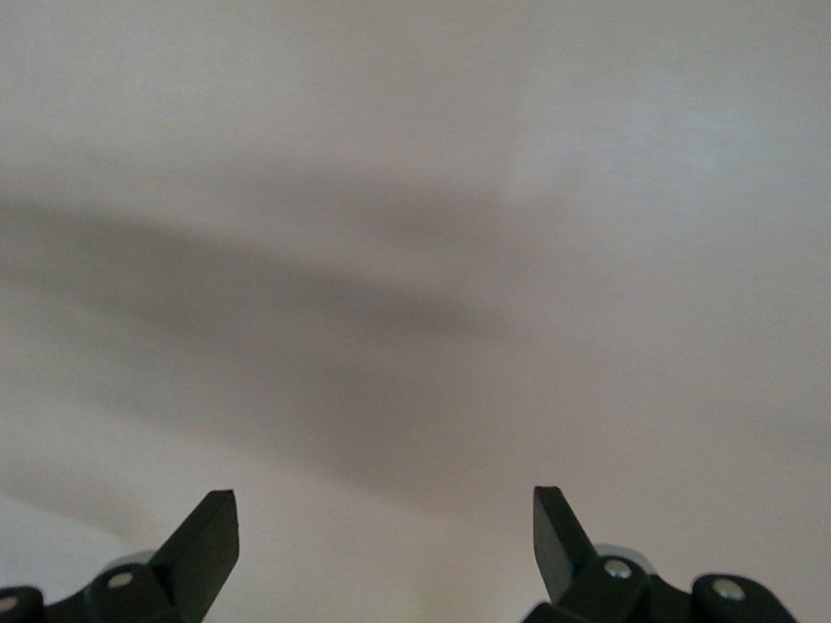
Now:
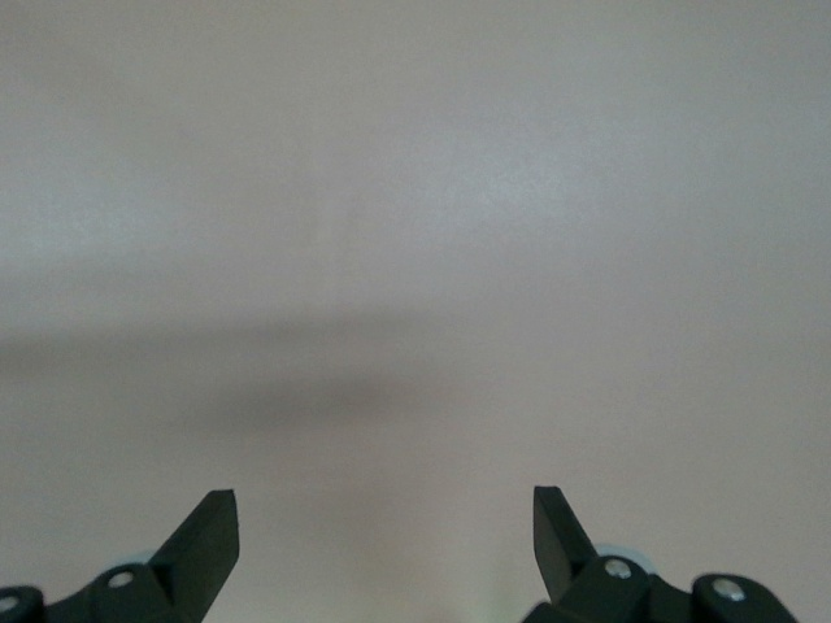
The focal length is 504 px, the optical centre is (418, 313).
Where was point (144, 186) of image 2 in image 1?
[285, 58]
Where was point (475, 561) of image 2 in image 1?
out of view
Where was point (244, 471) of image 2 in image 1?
[315, 459]
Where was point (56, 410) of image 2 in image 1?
[120, 314]
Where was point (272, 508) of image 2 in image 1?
[335, 509]
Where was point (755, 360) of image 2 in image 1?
out of view
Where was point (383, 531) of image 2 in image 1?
[459, 584]
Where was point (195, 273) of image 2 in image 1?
[321, 200]
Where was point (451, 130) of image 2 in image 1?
[783, 91]
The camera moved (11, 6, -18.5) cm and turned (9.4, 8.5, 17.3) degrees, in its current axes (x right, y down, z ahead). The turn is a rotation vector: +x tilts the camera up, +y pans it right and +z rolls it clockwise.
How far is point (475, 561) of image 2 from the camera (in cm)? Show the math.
Match in image 1: out of view, so can't triangulate
Depth ≈ 66.0 cm
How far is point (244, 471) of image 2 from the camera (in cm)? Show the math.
Match in image 1: (315, 459)
Lens distortion: small
Without the rotation = (315, 459) rotated by (-9.4, -8.5, -17.3) degrees = (292, 600)
Disparity in y = 600 − 471 = 129 px
Pixels from centre = 600 − 313 = 287 px
Depth = (focal length × move down − pixels from centre × move ahead) / disparity = (504 × 6 − 287 × (-18.5)) / 129 = (3024 − (-5309.5)) / 129 = 8333.5 / 129 = 64.6 cm
